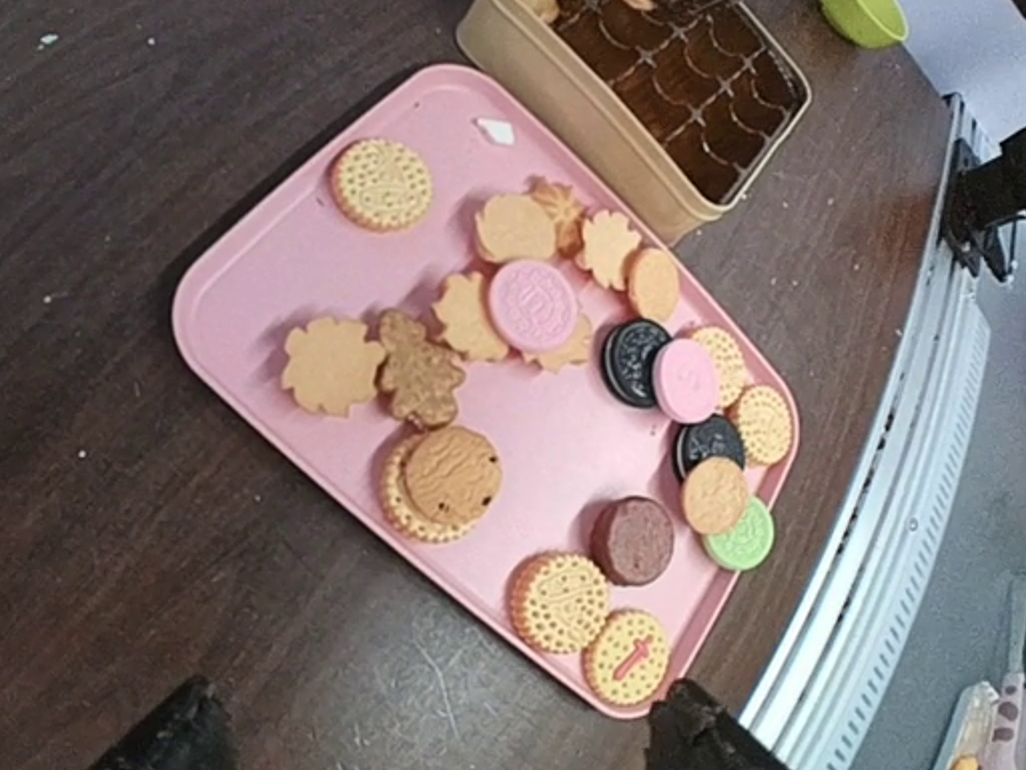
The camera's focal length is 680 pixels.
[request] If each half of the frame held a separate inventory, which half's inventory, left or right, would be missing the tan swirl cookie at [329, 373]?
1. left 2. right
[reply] 2
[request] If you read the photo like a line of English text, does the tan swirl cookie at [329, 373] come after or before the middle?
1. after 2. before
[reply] 2
